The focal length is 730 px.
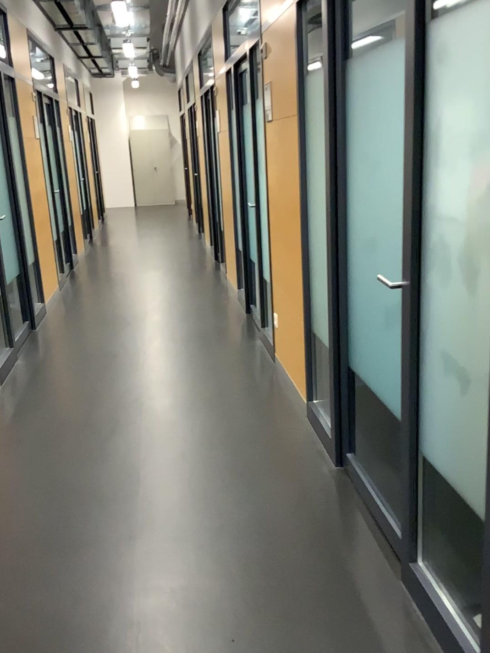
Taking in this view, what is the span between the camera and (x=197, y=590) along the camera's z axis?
244 centimetres

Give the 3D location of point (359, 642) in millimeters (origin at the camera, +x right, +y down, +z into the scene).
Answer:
(340, 940, 2136)

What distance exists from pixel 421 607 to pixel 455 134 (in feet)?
4.58

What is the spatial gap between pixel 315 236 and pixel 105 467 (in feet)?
4.73

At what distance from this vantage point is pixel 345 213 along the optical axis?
10.2 ft

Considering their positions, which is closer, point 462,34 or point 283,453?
point 462,34

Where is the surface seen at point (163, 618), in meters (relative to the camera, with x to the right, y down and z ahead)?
(-0.26, 0.93, 2.30)

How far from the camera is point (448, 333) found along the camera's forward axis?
6.46 feet

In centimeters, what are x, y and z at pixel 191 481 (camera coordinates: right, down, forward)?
(-24, 69, 324)

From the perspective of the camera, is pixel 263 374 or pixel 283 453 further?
pixel 263 374

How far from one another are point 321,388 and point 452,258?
1.59m

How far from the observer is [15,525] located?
2.92m

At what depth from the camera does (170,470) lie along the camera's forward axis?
3.35 metres

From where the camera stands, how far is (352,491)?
3092mm

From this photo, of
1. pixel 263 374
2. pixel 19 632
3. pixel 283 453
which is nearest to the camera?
pixel 19 632

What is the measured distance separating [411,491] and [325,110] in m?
1.57

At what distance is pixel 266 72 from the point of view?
4.04 metres

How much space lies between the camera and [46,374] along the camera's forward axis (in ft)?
15.9

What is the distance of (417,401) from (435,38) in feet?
3.39

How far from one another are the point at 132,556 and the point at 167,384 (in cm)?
192

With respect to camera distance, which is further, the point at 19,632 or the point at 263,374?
the point at 263,374

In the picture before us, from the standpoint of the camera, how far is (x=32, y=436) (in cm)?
383

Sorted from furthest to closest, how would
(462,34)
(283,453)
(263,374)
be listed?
(263,374), (283,453), (462,34)
